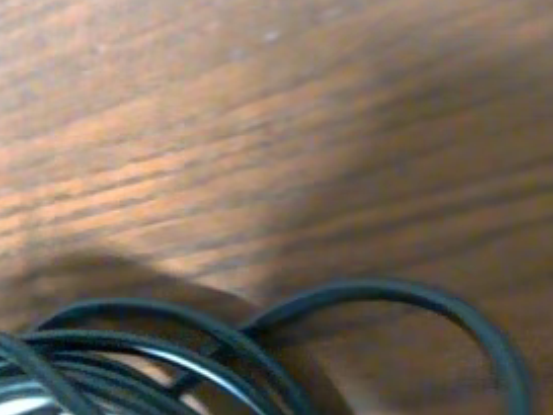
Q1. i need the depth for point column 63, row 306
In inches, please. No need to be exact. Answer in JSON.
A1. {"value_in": 6}

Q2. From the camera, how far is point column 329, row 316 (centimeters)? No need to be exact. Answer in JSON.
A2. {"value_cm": 14}

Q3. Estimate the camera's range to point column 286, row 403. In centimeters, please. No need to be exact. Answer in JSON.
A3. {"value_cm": 14}

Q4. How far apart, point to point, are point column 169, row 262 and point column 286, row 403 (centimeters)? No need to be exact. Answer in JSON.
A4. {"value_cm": 4}

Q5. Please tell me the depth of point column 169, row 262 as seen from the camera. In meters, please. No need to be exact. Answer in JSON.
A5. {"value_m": 0.16}

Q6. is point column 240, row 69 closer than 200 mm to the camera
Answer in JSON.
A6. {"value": true}

